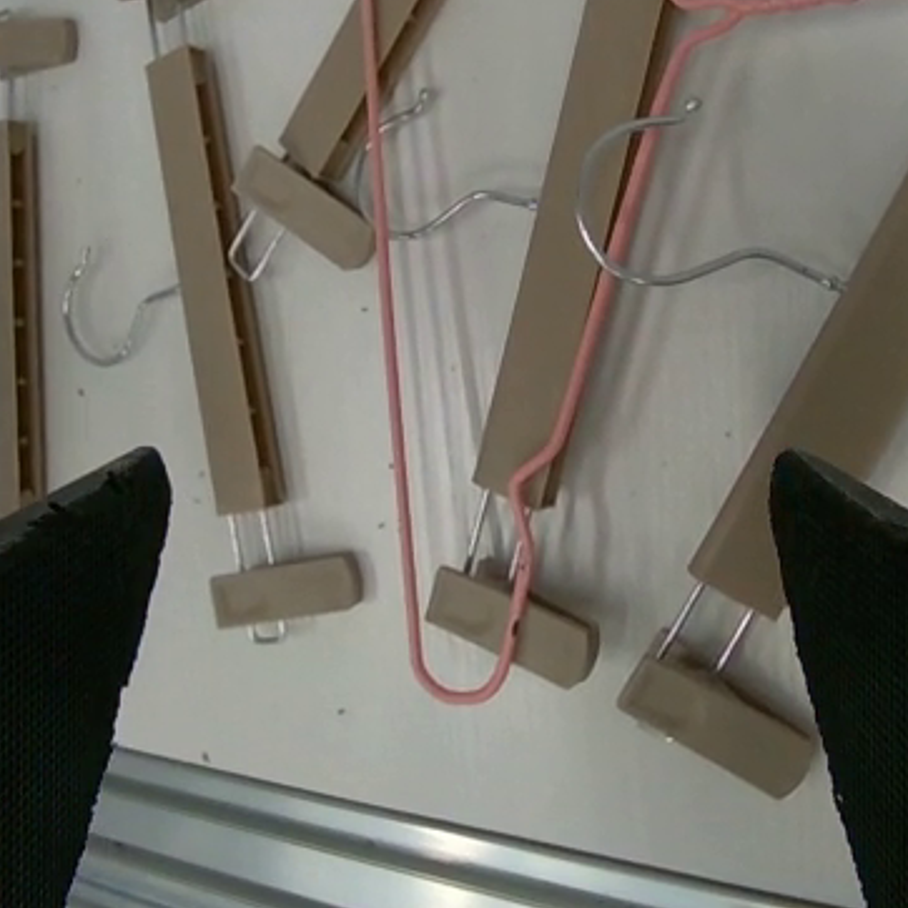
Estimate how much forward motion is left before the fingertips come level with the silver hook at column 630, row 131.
Roughly 14.7 cm.
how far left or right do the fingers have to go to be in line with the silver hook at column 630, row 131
Right 4.5 cm.
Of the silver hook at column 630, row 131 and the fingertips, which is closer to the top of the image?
The silver hook at column 630, row 131.
